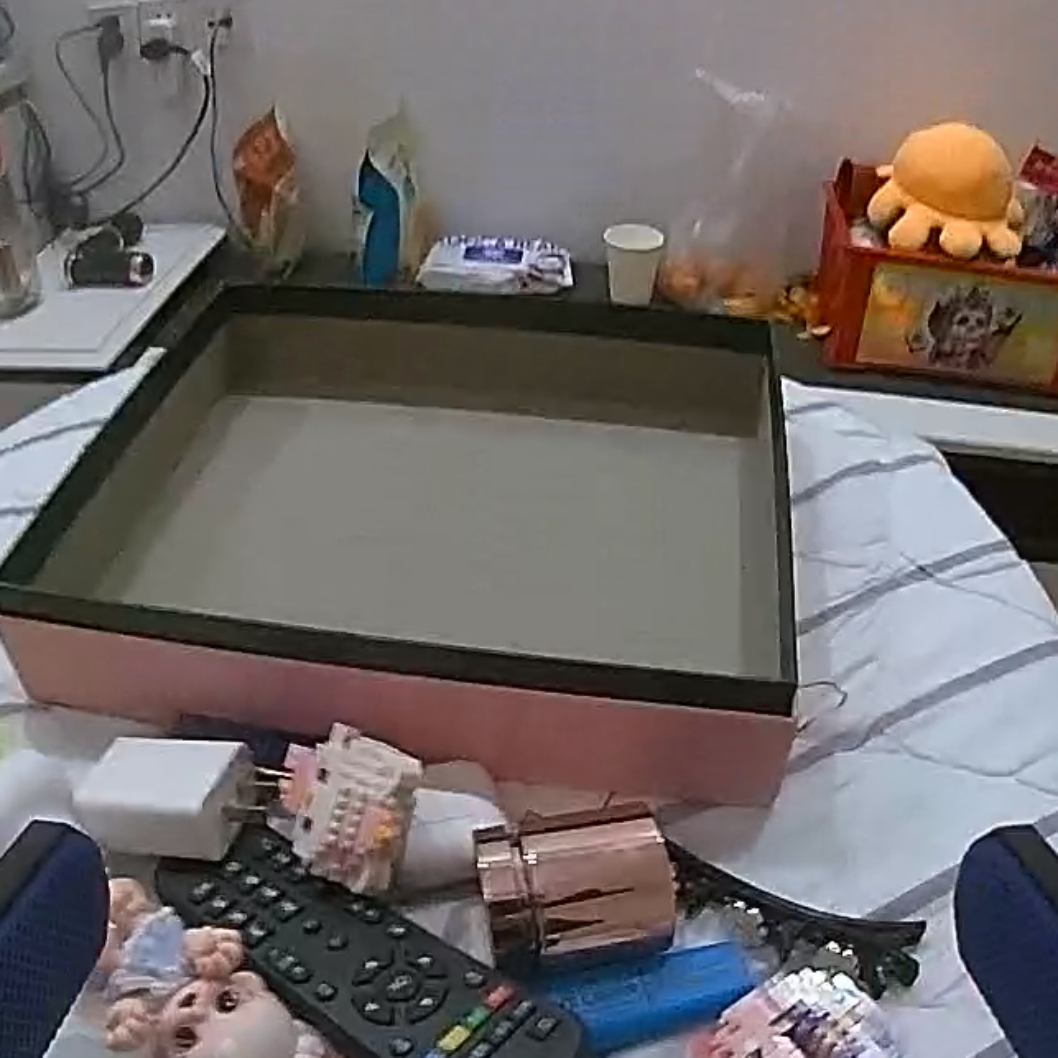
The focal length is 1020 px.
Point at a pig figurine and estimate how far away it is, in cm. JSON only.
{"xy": [226, 1042], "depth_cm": 23.3}
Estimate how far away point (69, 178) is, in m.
1.333
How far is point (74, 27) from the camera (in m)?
1.193
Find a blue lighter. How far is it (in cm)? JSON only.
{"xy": [657, 993], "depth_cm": 26.3}
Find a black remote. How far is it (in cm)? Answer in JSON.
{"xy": [382, 976], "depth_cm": 25.7}
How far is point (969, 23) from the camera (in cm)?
104.9
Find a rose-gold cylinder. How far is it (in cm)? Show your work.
Location: (571, 886)
Endpoints: (481, 897), (672, 867)
Size in pixels = √((672 - 481)² + (897 - 867)²) = 193 px
Physical size ≈ 5.2 cm
Distance = focal length × physical size / size in pixels = 1020 × 5.2 / 193 = 27.5 cm
